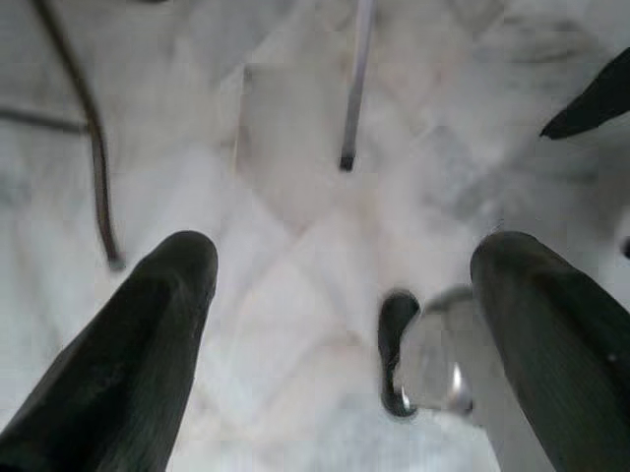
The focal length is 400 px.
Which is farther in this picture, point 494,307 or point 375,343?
point 375,343

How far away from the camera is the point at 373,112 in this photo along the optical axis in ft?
2.25

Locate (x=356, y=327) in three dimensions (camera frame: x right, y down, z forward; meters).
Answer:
(0.064, 0.140, 0.627)

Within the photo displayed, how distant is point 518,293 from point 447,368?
0.24 m

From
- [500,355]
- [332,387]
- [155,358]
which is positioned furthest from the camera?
[332,387]

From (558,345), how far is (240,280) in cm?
60.5

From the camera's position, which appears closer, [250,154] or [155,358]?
[155,358]

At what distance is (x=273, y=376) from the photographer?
621mm

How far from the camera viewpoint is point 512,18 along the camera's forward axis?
2.395ft

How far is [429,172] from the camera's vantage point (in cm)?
66.5

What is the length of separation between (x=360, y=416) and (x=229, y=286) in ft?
0.95

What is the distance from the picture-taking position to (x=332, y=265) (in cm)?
64.5

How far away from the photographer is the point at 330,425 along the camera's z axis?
60.5 cm

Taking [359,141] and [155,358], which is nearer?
[155,358]

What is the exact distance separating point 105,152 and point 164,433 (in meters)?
0.77

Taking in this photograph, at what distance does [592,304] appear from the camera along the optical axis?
6.6 centimetres

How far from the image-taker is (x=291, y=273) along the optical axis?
2.119 feet

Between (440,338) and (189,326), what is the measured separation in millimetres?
264

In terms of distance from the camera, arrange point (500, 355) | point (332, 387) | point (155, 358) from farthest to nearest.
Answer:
1. point (332, 387)
2. point (500, 355)
3. point (155, 358)

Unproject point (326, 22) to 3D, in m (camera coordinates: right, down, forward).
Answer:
(0.018, -0.399, 0.721)

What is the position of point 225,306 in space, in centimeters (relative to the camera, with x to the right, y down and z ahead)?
(-14.7, 10.9, 64.1)

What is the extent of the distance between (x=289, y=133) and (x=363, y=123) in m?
0.13

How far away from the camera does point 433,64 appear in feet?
2.30
